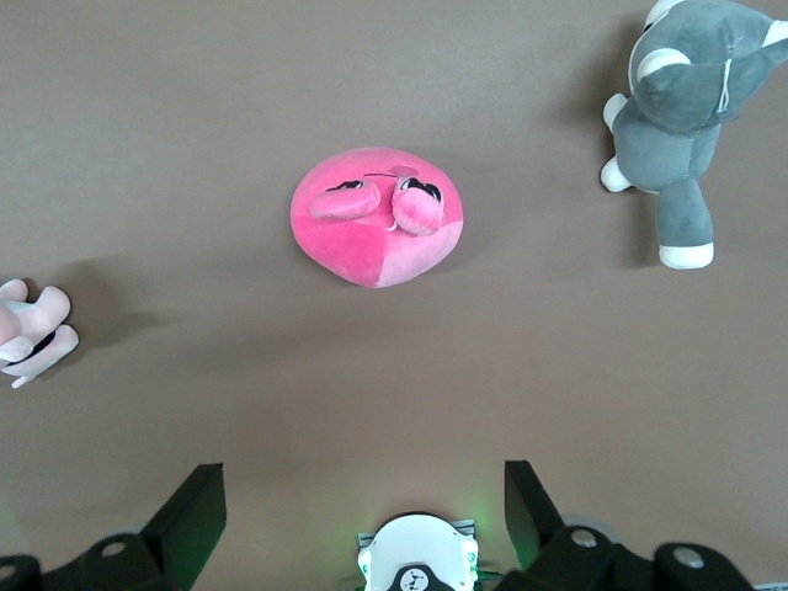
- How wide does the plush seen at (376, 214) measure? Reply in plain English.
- 17.9 cm or so.
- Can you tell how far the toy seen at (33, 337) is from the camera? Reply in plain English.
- Roughly 57.6 cm.
